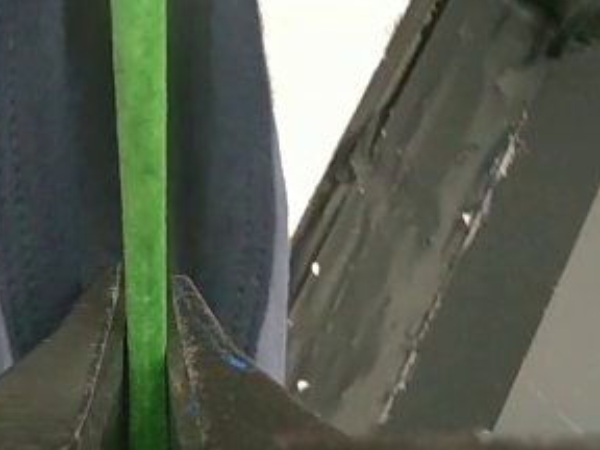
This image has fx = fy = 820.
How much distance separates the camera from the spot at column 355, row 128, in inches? 15 inches
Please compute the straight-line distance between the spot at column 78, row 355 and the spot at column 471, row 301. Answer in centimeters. 33 centimeters
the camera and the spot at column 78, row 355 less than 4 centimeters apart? no
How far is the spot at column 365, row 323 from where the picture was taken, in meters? 0.38 meters
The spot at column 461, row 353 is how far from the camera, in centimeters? 40 centimeters
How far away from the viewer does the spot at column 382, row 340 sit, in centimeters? 38 centimeters
